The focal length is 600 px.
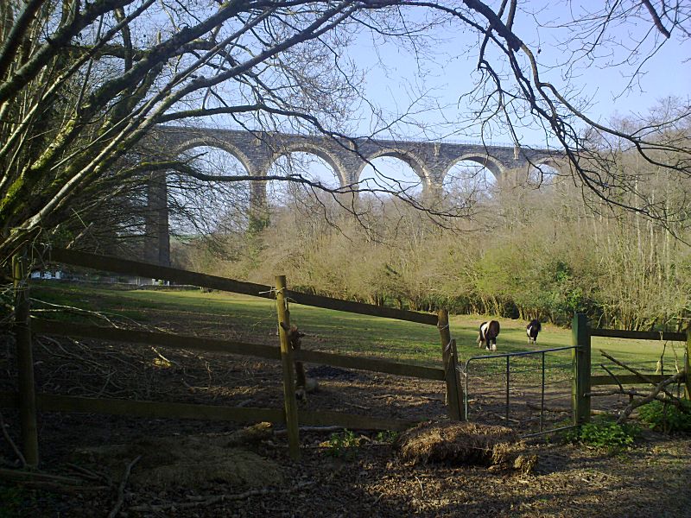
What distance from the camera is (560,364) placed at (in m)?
13.3

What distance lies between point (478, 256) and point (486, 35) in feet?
87.1

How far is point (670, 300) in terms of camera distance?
23234 mm

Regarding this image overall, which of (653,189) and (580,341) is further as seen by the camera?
(653,189)

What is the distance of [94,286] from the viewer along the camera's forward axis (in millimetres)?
27750

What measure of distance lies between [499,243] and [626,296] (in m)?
6.80

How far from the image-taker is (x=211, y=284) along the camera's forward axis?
450 cm

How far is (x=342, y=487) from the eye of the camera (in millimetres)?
4191

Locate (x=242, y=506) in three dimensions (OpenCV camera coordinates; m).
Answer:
(-0.64, 1.53, 3.68)

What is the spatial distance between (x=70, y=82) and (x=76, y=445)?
15.3ft

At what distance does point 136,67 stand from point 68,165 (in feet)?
6.48

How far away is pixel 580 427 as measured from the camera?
238 inches

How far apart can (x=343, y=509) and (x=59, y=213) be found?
12.2 ft

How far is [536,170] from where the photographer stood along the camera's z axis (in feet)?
24.3

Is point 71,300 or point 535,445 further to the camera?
point 71,300

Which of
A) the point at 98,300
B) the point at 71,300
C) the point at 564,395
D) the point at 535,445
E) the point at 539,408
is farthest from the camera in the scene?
the point at 98,300

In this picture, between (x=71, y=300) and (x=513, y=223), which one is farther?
(x=513, y=223)

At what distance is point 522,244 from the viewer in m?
29.1

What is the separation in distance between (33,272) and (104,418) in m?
1.68

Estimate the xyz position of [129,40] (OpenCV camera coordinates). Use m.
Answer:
(-2.54, -2.58, 7.04)

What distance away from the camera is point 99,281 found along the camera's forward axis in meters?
27.8

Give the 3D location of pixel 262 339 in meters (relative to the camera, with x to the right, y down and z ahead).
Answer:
(-1.95, 1.89, 13.96)

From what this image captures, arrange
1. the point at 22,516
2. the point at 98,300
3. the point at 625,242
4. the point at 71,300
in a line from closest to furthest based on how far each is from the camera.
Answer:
the point at 22,516 → the point at 71,300 → the point at 98,300 → the point at 625,242
